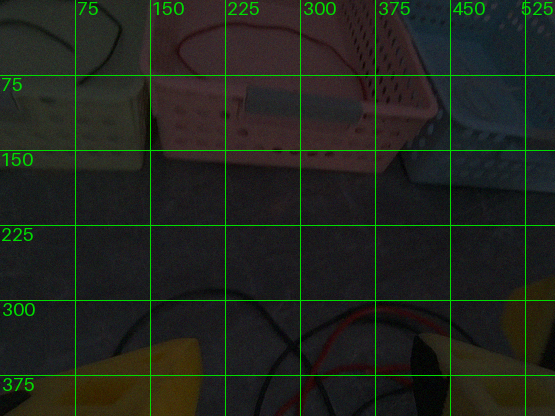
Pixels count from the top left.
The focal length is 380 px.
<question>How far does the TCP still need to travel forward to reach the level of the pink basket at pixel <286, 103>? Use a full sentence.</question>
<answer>Along where the gripper points, the separation between its tips and the pink basket at pixel <286, 103> is 7.1 inches.</answer>
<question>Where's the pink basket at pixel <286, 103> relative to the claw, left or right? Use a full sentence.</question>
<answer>In the photo, the pink basket at pixel <286, 103> is found to the left of the gripper.</answer>
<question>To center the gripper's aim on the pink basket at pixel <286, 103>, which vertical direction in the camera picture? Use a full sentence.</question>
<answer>Aiming the end effector at the pink basket at pixel <286, 103> requires, in the camera image, a move up.</answer>
